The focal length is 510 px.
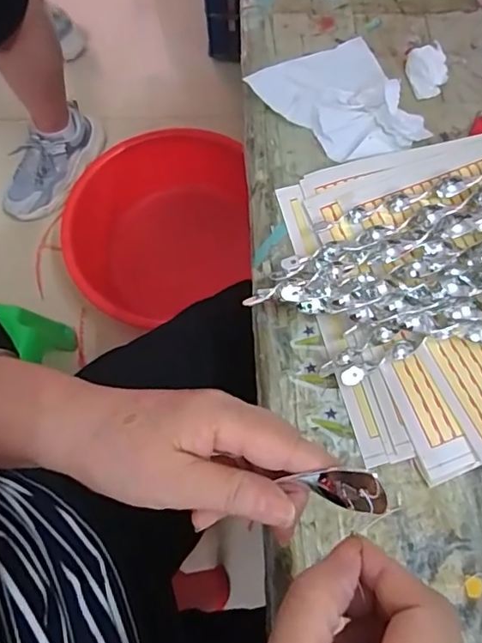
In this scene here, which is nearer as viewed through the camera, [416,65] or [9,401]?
[9,401]

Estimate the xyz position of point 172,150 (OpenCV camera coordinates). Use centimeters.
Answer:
(-14.3, -36.3, 106.3)

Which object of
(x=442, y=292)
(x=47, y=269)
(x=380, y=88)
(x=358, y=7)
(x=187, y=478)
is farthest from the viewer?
(x=47, y=269)

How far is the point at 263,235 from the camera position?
0.40 metres

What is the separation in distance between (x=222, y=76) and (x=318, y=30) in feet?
3.37

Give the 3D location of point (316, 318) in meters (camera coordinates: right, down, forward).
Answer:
(0.057, -0.003, 0.380)

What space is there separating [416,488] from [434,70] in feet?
1.13

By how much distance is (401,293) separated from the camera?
1.123 feet

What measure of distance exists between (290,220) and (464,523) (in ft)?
0.80

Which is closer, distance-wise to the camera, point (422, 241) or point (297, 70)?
point (422, 241)

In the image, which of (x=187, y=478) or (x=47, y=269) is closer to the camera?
(x=187, y=478)

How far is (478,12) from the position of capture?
0.47m

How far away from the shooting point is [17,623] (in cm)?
27.0

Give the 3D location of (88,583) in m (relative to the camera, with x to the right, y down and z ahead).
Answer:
(-0.091, 0.157, 0.340)

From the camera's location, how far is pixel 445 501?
0.35 metres

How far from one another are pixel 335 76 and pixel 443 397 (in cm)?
29.1

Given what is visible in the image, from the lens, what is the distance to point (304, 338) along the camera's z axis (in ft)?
1.24

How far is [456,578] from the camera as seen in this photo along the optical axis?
33.4 cm

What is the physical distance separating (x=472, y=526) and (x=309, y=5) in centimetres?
47.1

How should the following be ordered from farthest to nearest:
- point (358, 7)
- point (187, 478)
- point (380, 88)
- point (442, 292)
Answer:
1. point (358, 7)
2. point (380, 88)
3. point (442, 292)
4. point (187, 478)

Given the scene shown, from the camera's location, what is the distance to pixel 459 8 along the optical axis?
1.549ft

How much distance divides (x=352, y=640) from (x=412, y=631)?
46 millimetres

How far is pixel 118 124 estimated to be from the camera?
1270 mm
